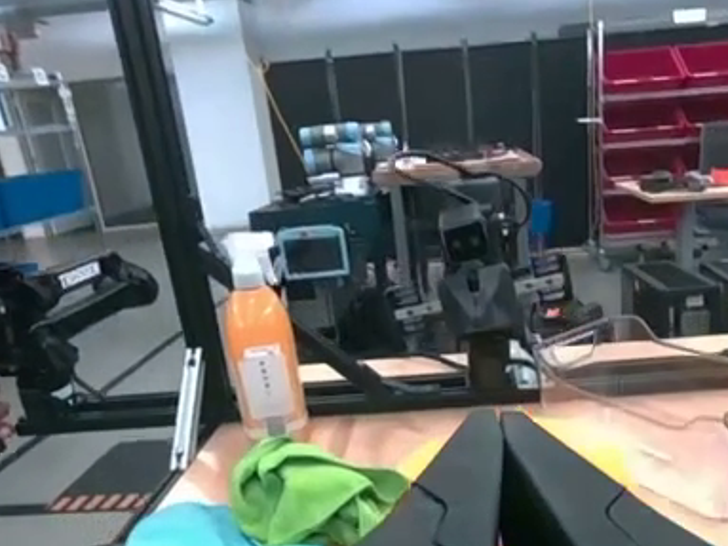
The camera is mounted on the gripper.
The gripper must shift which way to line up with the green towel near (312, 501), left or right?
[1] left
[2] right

1

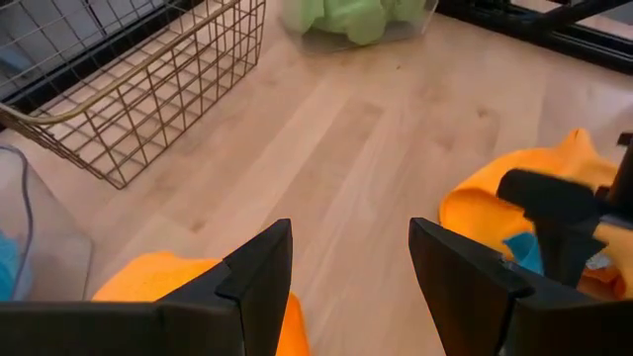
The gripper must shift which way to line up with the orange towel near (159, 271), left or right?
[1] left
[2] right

1

